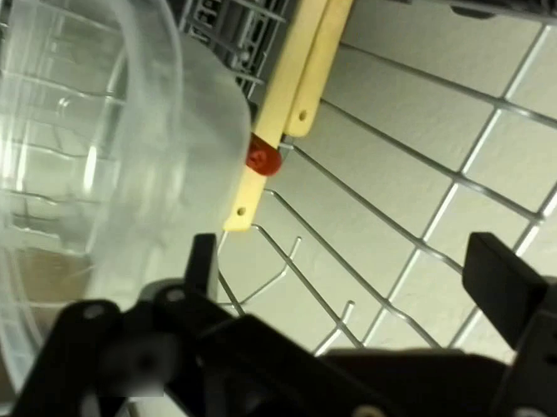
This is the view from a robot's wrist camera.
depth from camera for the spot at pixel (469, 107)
Roughly 0.383 meters from the viewpoint.

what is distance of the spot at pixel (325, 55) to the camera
The depth is 0.309 meters.

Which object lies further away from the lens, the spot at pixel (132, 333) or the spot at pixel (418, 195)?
The spot at pixel (418, 195) is deeper.

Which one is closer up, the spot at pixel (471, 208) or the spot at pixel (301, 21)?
The spot at pixel (301, 21) is nearer the lens.

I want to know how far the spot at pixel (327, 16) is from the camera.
0.295 meters.

